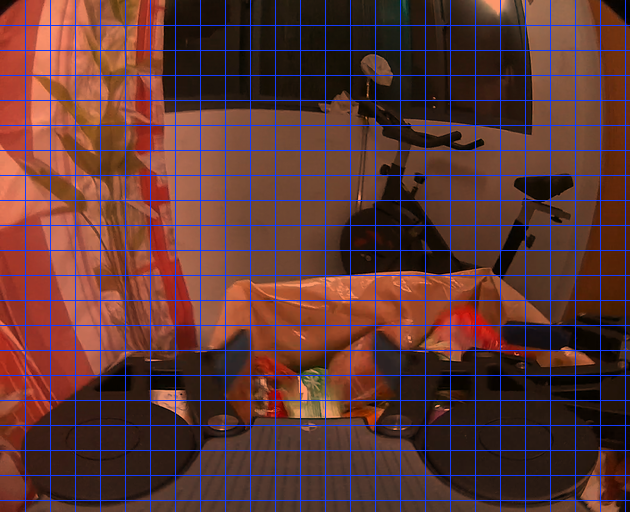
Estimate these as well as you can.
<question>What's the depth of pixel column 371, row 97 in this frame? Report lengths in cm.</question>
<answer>146.9 centimeters</answer>
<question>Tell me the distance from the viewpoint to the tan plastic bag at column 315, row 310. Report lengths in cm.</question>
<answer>29.9 centimeters</answer>
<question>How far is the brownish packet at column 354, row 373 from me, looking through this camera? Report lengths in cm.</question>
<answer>25.4 centimeters</answer>
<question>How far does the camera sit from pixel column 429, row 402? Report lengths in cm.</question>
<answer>6.7 centimeters</answer>
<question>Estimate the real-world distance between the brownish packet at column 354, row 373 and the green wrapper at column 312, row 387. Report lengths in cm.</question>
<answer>4.1 centimeters</answer>
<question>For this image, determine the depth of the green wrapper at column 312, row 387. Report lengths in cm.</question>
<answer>25.6 centimeters</answer>
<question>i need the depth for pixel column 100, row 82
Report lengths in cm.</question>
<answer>35.0 centimeters</answer>
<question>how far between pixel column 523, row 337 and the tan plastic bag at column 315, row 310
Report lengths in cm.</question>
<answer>19.9 centimeters</answer>
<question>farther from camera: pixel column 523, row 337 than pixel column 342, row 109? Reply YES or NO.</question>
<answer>NO</answer>
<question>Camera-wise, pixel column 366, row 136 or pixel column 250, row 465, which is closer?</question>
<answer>pixel column 250, row 465</answer>
